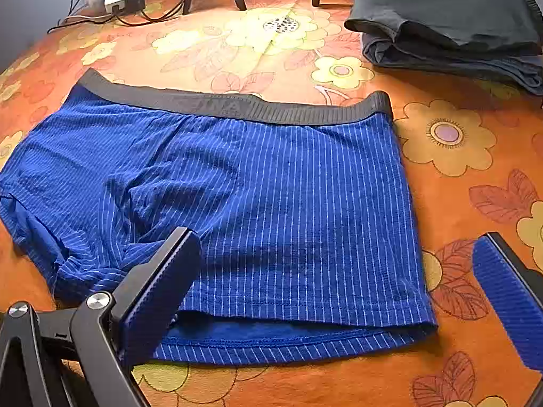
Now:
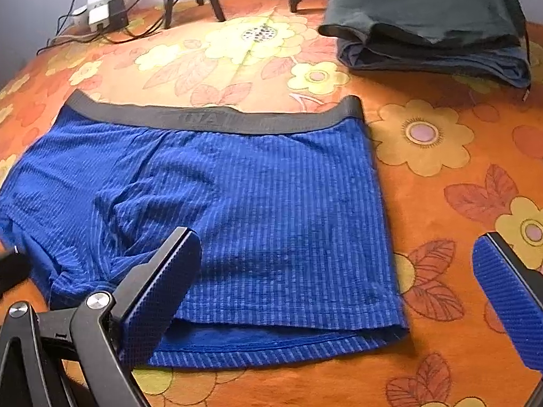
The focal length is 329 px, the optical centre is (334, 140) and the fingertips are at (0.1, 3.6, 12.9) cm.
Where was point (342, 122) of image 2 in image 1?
[371, 116]
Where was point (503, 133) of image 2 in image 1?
[523, 139]
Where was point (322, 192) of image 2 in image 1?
[350, 186]
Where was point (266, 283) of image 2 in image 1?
[292, 276]
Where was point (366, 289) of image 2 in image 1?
[396, 285]
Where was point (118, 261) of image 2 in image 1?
[131, 248]
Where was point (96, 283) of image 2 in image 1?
[106, 270]
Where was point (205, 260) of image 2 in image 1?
[227, 251]
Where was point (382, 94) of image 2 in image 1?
[407, 92]
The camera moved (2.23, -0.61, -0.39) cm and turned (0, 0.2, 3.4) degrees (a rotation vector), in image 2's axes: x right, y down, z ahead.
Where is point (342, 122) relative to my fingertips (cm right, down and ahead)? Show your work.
Same point in image 1: (371, 116)
Lens distortion: small
Corrected for the turn = (371, 116) rotated by (0, -0.2, -3.4) degrees = (368, 114)
Disparity in x = 368 − 342 = 26 px
Pixels from centre = 368 − 334 = 34 px
Depth = (focal length × move right − pixels from centre × move ahead) ÷ disparity = (329 × 2.23 − 34 × (-0.39)) ÷ 26 = (733.67 − (-13.26)) ÷ 26 = 746.93 ÷ 26 = 28.7 cm
Right of the camera = (x − centre x) × depth ÷ focal length = (342 − 334) × 28.7 ÷ 329 = 0.7 cm
Down from the camera = (y − centre y) × depth ÷ focal length = (122 − 140) × 28.7 ÷ 329 = -1.6 cm
Offset = (right, down, depth) − fingertips = (0.7, -1.6, 28.7) − (0.1, 3.6, 12.9) = (0.6, -5.2, 15.8) cm
Would the fingertips close on that exact spot? no
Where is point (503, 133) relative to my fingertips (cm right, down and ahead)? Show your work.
Same point in image 1: (523, 139)
Lens distortion: too large to triangulate
Depth by eye ≈ 30.9 cm
Right of the camera ≈ 17.5 cm
Down from the camera ≈ -0.7 cm
Offset = (right, down, depth) − fingertips = (17.5, -0.7, 30.9) − (0.1, 3.6, 12.9) = (17.4, -4.3, 18.0) cm
Would the fingertips close on that exact spot? no
